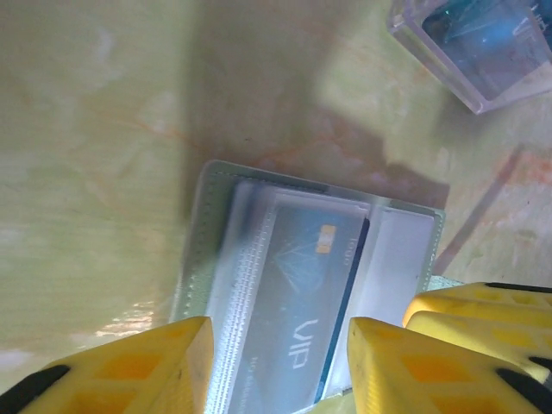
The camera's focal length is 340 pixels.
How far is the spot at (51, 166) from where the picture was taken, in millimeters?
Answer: Depth: 81 millimeters.
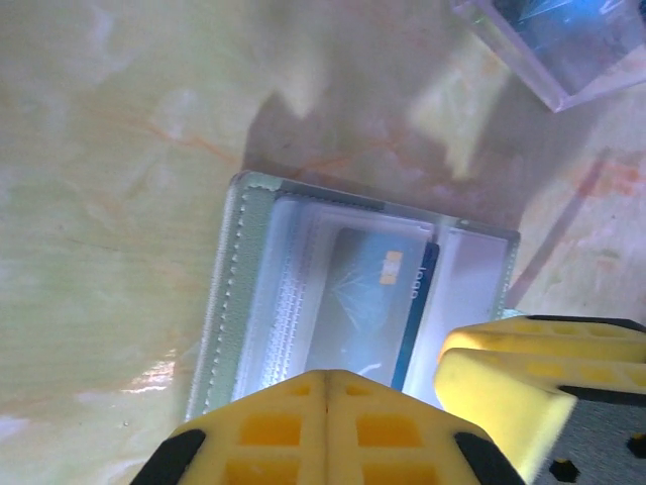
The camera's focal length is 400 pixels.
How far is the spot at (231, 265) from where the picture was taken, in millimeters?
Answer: Depth: 101 millimeters.
